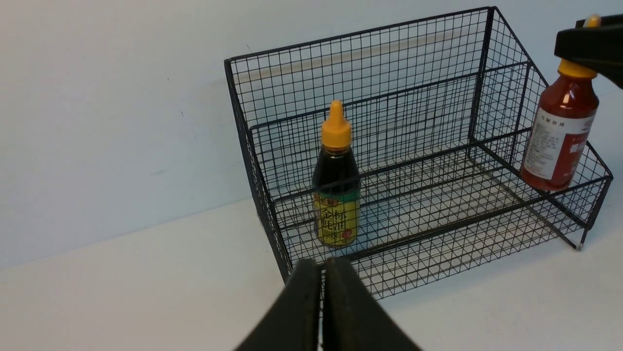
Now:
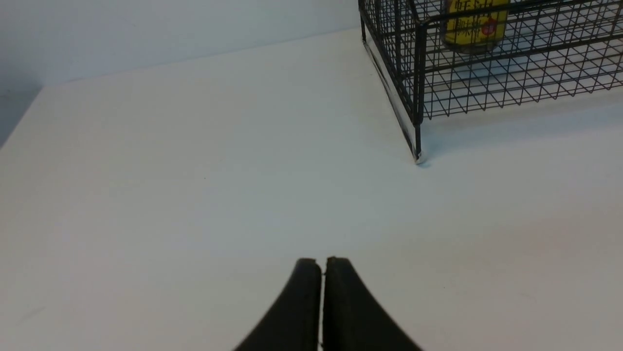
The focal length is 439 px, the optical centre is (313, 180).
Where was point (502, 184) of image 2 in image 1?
out of view
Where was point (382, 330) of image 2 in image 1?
on the gripper
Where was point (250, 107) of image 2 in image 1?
[168, 297]
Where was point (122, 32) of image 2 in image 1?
[40, 230]
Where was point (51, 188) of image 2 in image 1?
out of view
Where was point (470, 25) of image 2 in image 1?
[333, 232]
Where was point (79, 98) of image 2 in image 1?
[2, 297]
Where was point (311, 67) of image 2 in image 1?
[217, 244]
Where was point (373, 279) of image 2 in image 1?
out of view
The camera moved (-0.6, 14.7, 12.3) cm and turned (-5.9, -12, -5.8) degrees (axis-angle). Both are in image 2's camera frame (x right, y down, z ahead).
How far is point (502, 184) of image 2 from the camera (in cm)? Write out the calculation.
Match in image 1: out of view, so can't triangulate
Depth by eye ≈ 32.8 cm
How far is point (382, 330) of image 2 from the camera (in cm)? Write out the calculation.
Match in image 1: it moves with the camera, so can't triangulate
Depth by eye ≈ 8.0 cm
